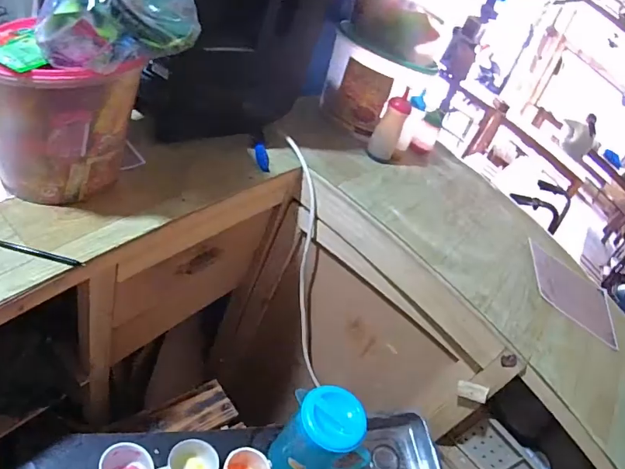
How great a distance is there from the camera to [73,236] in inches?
24.14

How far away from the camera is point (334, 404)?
0.696 metres

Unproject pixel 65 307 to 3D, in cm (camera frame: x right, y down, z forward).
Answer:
(-38.5, 10.7, 67.3)

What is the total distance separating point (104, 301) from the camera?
0.693 metres

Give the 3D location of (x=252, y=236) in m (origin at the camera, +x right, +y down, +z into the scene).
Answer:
(-0.126, 0.005, 1.009)

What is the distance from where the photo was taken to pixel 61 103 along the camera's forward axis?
535 mm

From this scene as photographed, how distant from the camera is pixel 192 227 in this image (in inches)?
30.83

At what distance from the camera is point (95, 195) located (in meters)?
0.692

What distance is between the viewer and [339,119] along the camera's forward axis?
1109mm

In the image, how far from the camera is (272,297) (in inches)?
42.90

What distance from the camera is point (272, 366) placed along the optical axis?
112.6 cm

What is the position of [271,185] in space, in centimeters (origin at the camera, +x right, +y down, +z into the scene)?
(-7.5, -9.3, 91.4)
